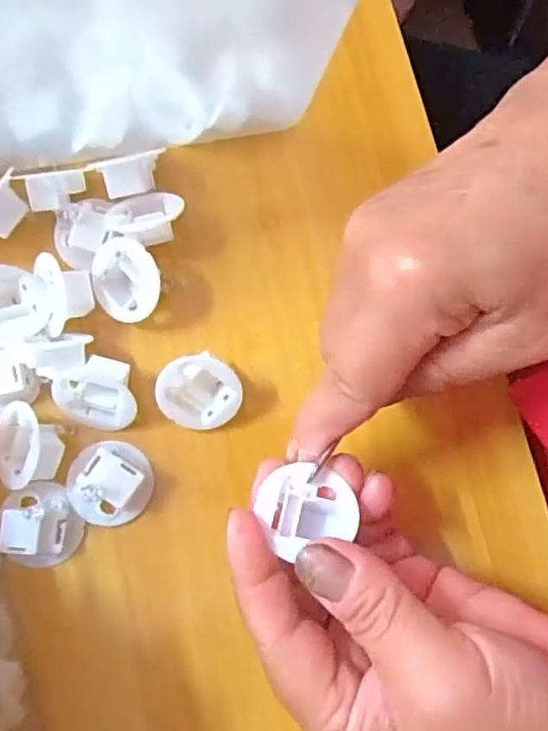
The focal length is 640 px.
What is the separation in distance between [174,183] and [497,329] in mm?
165

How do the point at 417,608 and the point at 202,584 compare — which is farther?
the point at 202,584

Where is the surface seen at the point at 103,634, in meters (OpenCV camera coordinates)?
(-0.067, 0.105, 0.248)

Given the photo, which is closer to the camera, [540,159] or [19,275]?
[540,159]

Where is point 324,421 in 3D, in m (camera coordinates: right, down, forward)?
(0.016, 0.018, 0.204)

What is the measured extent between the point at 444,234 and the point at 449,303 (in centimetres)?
1.8

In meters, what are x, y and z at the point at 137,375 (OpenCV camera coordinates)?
(-0.057, 0.004, 0.267)

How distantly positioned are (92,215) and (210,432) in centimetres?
10.3

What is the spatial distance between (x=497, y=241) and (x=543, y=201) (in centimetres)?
1.6

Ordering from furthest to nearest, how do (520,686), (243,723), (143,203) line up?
(143,203) → (243,723) → (520,686)

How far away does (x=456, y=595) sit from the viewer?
0.210 metres

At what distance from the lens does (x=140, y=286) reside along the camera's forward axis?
0.846ft

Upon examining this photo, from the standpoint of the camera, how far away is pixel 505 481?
26.1 cm

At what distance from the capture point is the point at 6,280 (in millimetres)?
261

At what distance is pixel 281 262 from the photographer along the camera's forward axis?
0.937 feet

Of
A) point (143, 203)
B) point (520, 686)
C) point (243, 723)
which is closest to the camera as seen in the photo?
point (520, 686)

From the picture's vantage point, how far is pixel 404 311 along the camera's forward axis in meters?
0.175

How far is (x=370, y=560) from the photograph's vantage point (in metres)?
0.188

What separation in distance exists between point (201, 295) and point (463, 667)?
0.574ft

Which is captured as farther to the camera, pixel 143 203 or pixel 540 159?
pixel 143 203

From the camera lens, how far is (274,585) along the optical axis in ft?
0.632

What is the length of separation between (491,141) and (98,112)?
16.6cm

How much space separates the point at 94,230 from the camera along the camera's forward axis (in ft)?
0.862
